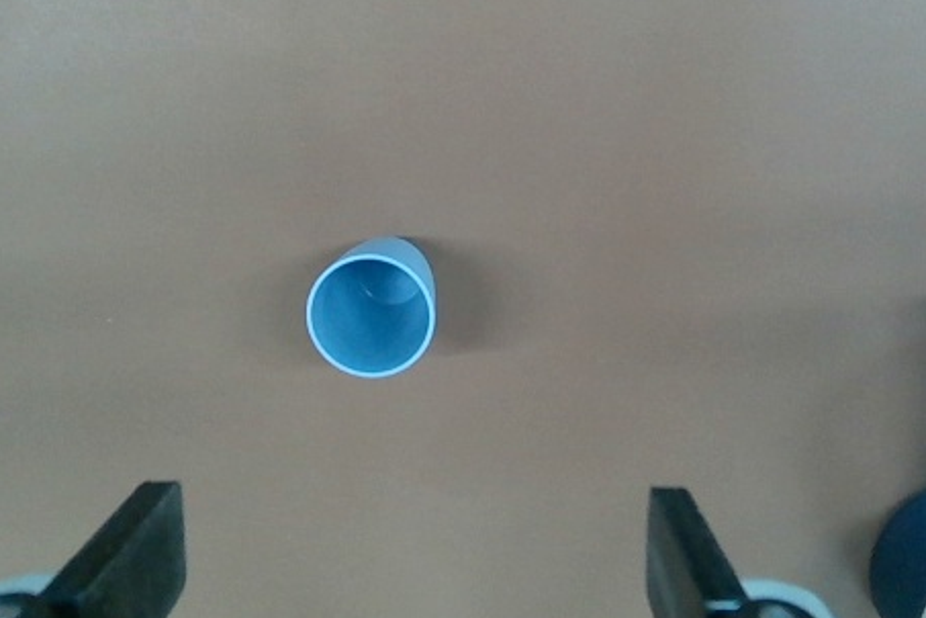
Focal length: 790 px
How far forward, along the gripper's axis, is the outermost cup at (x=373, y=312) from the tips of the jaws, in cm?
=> 40.8 cm.
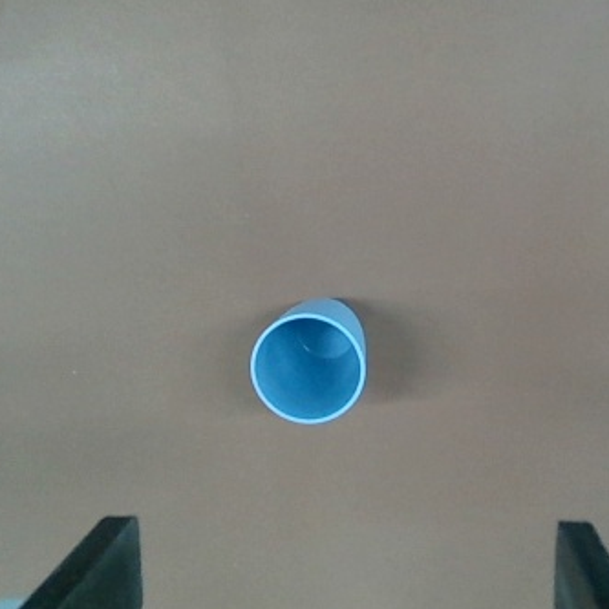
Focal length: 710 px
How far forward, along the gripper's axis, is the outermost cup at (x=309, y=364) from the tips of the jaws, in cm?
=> 40.9 cm.
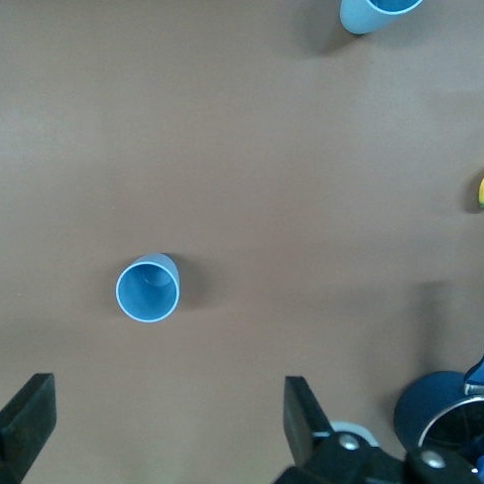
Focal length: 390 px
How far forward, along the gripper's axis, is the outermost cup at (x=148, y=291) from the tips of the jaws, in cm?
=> 40.3 cm.
